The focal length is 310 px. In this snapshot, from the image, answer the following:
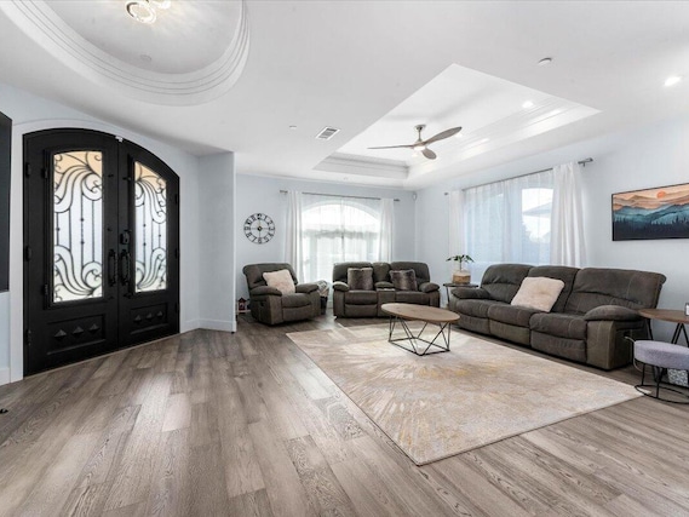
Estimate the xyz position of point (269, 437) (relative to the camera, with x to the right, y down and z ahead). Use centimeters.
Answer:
(-49, 117, 202)

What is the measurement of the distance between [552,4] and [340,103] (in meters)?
1.81

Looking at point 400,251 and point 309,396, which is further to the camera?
point 400,251

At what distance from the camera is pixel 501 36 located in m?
2.24

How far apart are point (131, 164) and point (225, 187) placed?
126 cm

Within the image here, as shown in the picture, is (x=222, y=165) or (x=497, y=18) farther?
(x=222, y=165)

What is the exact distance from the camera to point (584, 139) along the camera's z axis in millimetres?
4454

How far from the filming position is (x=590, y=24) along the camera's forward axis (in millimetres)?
2143

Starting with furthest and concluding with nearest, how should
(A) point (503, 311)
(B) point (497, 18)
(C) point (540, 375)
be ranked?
(A) point (503, 311) → (C) point (540, 375) → (B) point (497, 18)

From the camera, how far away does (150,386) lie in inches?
109

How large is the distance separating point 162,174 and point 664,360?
5.87 metres

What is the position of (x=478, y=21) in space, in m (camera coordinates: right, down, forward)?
(0.88, -1.55, 2.07)

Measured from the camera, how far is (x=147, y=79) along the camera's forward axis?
3042 millimetres

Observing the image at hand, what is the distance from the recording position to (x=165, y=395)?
2.60m

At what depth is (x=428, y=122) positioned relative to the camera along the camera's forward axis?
15.0ft

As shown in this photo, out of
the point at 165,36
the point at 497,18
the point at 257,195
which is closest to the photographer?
the point at 497,18

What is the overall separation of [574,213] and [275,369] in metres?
4.56

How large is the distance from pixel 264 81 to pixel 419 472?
3159mm

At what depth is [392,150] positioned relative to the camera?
5906mm

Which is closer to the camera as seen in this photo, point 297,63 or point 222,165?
point 297,63

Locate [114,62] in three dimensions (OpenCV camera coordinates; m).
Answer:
(-2.14, -1.82, 2.82)

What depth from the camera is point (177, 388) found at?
2751 mm

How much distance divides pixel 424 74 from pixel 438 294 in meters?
4.25
